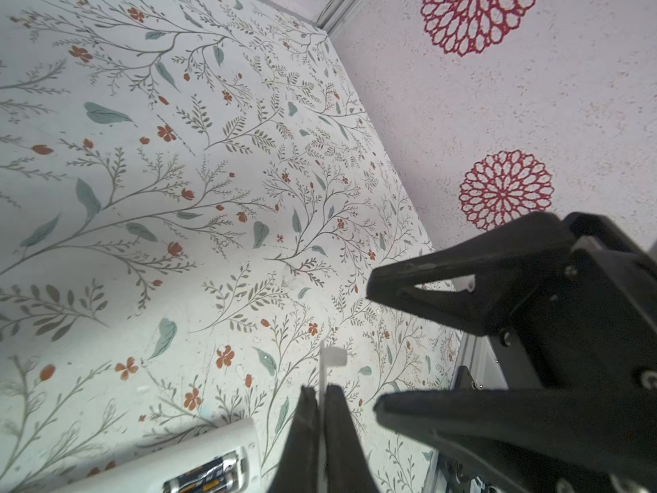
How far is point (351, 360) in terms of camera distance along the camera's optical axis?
1.097 ft

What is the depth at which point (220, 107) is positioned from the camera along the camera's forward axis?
0.321m

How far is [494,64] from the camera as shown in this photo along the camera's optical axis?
53.8 cm

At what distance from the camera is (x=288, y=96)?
1.405 ft

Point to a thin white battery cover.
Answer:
(328,356)

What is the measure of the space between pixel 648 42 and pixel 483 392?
667 millimetres

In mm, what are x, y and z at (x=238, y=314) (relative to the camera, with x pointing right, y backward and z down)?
(-83, -251, 58)

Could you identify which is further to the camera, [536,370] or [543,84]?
[543,84]

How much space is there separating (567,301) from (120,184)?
0.950ft

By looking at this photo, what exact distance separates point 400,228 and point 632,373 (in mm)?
478

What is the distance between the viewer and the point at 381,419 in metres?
0.091

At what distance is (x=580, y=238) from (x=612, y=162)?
0.578 metres

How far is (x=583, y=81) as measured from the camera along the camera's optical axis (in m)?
0.486

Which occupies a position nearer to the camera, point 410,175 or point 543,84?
point 543,84

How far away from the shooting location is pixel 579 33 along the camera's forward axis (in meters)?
0.470

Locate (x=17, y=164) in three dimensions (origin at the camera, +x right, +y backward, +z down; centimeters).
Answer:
(-20.4, -17.6, -5.1)

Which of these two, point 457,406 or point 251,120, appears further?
point 251,120

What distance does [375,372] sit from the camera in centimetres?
35.9
